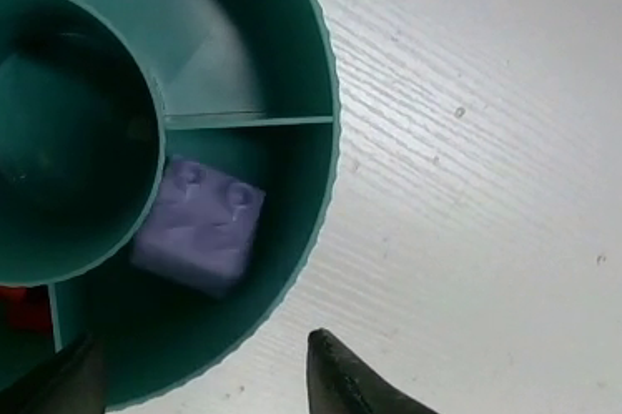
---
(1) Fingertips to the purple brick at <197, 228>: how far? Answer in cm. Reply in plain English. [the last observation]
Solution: 5.5 cm from the fingertips.
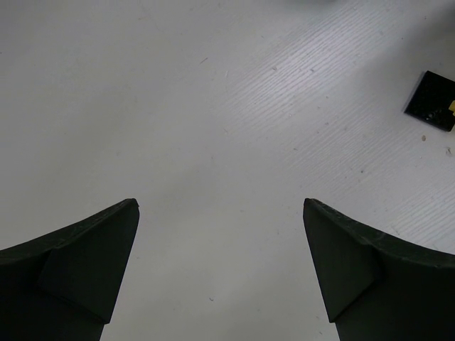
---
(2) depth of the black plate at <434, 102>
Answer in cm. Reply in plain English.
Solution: The black plate at <434, 102> sits about 28.2 cm away.
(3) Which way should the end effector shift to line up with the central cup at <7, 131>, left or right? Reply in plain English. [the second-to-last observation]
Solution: The answer is left.
